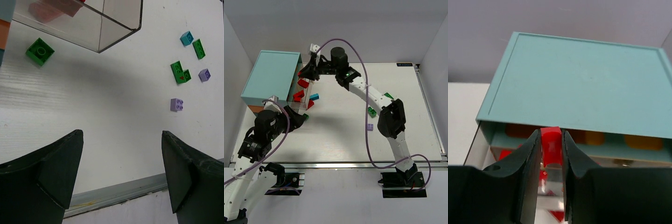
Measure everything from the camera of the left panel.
From the end effector fingertips to the green lego at (40, 51) it is 24.8 cm.
